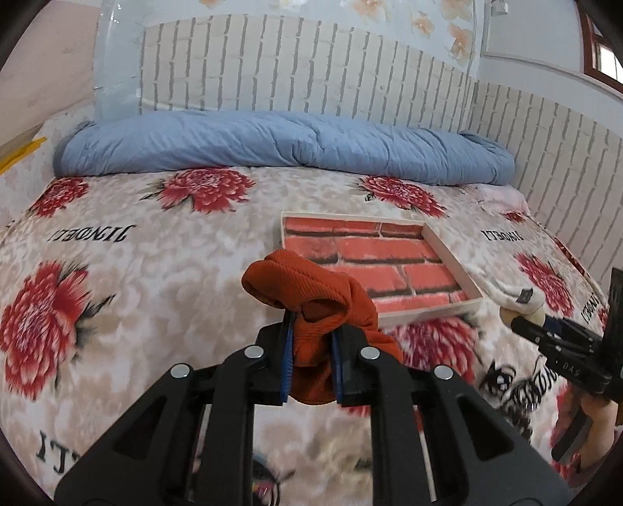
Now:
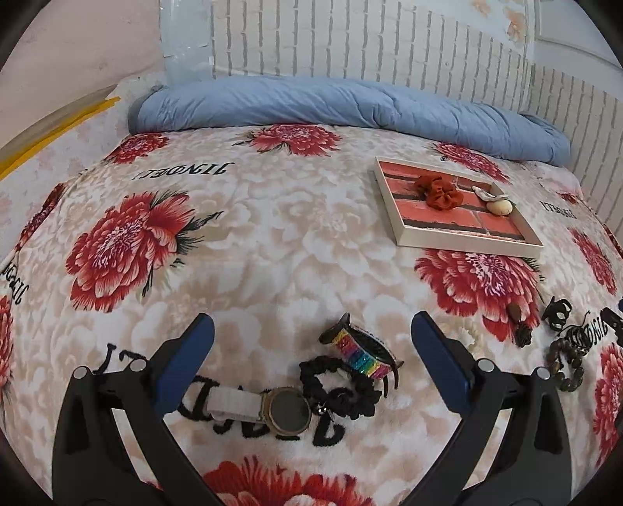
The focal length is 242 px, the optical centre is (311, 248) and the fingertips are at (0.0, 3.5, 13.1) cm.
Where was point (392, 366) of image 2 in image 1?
[274, 482]
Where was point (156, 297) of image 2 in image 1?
[65, 391]
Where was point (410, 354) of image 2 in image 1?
[303, 464]
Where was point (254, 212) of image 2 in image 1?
[143, 296]
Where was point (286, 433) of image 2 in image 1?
out of view
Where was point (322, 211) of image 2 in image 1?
[209, 294]
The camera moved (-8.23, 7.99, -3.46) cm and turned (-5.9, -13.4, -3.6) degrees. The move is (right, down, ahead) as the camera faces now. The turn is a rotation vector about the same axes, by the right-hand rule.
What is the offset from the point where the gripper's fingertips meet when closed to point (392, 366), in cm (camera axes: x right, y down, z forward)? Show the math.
In image 1: (274, 482)
Lens distortion: too large to triangulate
Depth by eye ≈ 18.7 cm
Right of the camera ≈ 7.2 cm
Down from the camera ≈ 10.5 cm
From the fingertips = (right, down, depth) - fingertips = (7.2, 10.5, 18.7) - (0.0, 3.5, 13.1) = (7.2, 7.0, 5.6) cm
Is that point where the fingertips would close? no
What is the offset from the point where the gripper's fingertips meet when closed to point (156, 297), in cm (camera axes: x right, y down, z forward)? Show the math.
In image 1: (65, 391)
Lens distortion: too large to triangulate
Depth by eye ≈ 23.9 cm
Right of the camera ≈ -18.4 cm
Down from the camera ≈ 5.8 cm
From the fingertips = (right, down, depth) - fingertips = (-18.4, 5.8, 23.9) - (0.0, 3.5, 13.1) = (-18.4, 2.3, 10.8) cm
Is that point where the fingertips would close? no
